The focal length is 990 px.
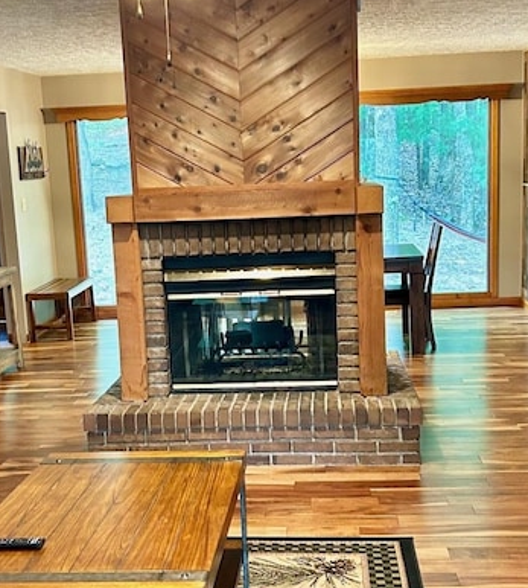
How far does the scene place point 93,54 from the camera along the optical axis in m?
7.63

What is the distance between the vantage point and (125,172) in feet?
32.1

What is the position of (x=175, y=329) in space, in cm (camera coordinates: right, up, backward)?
(-48, -20, -537)

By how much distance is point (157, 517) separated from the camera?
271cm

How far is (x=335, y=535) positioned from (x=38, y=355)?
4.68 m

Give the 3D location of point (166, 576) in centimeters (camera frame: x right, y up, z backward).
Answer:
(-23, -67, -228)

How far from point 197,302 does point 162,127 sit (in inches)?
37.0

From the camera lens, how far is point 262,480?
15.3ft

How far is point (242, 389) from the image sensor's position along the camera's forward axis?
537cm

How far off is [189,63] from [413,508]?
2.47m

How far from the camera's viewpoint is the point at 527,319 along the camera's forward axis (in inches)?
347

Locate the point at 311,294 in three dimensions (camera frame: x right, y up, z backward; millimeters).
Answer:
(249, -6, -5264)

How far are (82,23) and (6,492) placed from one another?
297cm

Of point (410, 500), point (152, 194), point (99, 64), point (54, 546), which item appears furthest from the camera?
point (99, 64)

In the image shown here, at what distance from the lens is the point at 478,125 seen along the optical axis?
9.52m

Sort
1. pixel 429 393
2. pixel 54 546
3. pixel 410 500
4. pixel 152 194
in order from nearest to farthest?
1. pixel 54 546
2. pixel 410 500
3. pixel 152 194
4. pixel 429 393

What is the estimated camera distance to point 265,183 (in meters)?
5.06

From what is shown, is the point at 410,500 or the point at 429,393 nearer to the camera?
the point at 410,500

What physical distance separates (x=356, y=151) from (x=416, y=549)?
86.4 inches

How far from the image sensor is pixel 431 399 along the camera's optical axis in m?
6.02

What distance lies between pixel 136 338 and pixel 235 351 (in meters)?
0.56

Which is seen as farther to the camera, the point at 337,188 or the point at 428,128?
the point at 428,128
